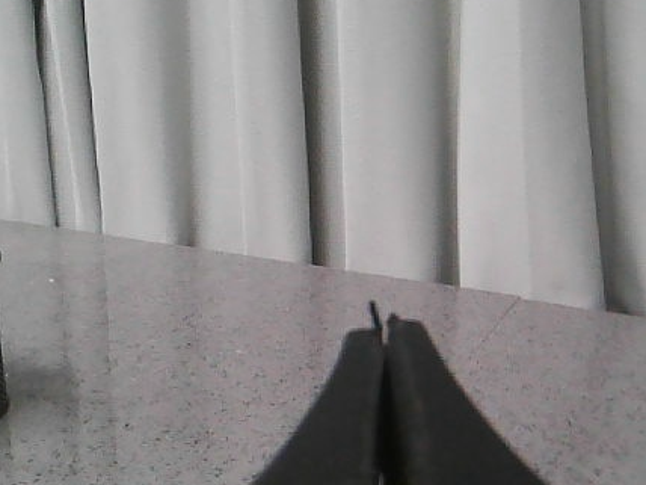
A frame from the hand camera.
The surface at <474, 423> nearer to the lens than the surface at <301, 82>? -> yes
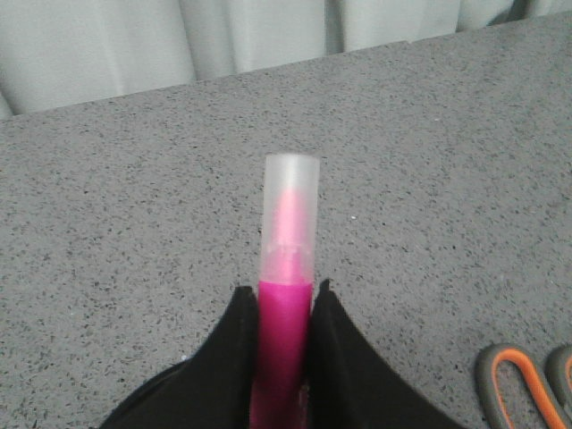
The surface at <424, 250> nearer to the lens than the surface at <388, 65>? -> yes
